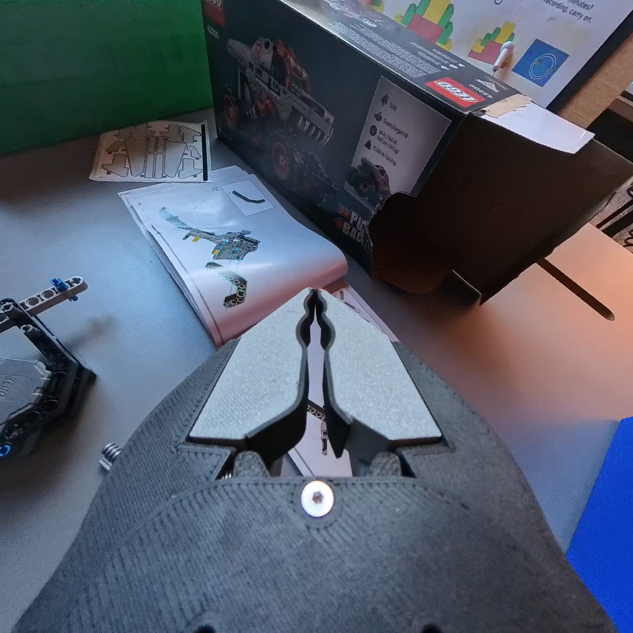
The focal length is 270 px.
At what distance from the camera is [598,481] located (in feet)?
0.66

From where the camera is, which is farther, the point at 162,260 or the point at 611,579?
the point at 162,260

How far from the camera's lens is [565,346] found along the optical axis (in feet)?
0.88

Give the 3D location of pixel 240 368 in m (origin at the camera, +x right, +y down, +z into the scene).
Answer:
(-0.024, 0.016, 0.084)

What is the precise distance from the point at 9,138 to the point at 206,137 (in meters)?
0.18

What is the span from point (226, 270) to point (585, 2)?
0.35 metres

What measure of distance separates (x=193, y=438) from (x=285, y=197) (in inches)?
11.13

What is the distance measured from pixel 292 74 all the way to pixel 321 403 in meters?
0.25

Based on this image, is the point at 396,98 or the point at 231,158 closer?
the point at 396,98

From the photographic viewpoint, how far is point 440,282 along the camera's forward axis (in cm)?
27.8

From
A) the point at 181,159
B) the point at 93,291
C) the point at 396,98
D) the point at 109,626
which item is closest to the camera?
the point at 109,626

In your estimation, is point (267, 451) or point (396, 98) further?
point (396, 98)

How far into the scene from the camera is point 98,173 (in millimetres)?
262

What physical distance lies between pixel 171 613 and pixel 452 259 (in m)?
0.31

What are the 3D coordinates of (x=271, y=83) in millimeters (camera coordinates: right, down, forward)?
(-38, -198, 225)

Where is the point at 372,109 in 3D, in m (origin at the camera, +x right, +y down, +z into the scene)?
(0.037, -0.138, 0.177)

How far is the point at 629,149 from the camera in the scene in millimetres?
1051

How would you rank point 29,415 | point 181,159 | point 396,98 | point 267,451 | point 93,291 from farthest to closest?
point 181,159 > point 93,291 > point 396,98 > point 29,415 > point 267,451

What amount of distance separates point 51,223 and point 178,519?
0.955 feet

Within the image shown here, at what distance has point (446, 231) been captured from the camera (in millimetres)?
264

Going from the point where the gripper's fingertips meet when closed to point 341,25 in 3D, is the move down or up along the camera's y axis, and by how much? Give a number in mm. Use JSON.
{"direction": "up", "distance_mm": 184}

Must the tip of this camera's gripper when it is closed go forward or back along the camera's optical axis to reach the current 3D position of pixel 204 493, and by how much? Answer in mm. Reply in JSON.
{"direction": "back", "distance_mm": 102}

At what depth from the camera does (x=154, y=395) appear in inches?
6.93

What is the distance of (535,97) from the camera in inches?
9.14

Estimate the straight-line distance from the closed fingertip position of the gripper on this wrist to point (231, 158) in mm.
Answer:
255

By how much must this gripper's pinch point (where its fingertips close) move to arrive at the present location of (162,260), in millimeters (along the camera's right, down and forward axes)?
(-129, -33, 71)

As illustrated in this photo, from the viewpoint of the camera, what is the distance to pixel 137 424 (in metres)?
0.17
